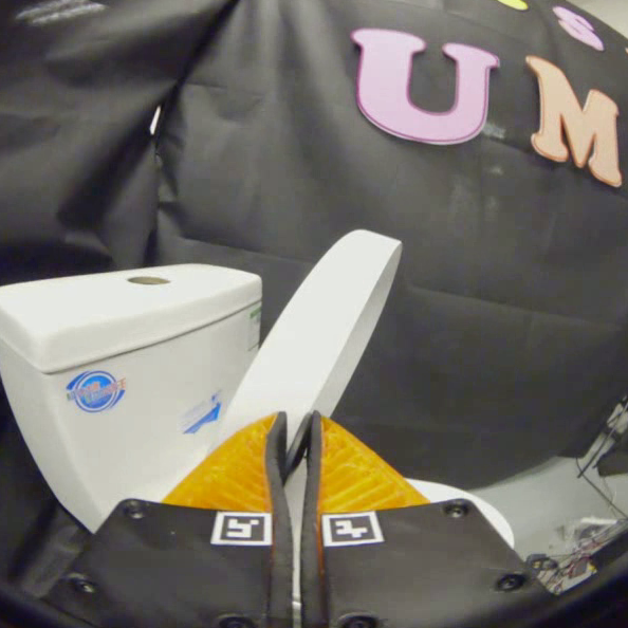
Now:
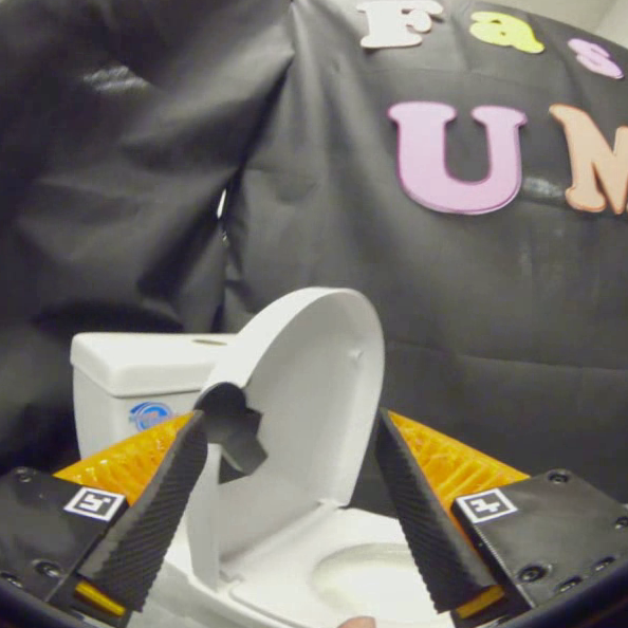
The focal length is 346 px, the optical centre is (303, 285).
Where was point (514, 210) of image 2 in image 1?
[476, 147]
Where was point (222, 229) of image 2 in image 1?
[155, 148]
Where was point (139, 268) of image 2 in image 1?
[59, 196]
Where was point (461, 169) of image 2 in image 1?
[425, 99]
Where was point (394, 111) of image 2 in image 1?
[359, 35]
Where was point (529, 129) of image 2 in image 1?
[501, 73]
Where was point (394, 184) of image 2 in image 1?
[351, 106]
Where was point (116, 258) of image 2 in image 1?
[33, 188]
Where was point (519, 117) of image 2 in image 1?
[493, 60]
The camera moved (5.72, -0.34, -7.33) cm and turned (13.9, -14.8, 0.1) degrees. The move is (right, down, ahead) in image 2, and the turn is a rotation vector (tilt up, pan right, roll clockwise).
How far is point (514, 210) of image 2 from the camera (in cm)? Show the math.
Match in image 1: (476, 147)
Lens distortion: too large to triangulate
Depth ≈ 60.9 cm
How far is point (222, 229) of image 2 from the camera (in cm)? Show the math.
Match in image 1: (155, 148)
Lens distortion: too large to triangulate
Depth ≈ 79.1 cm
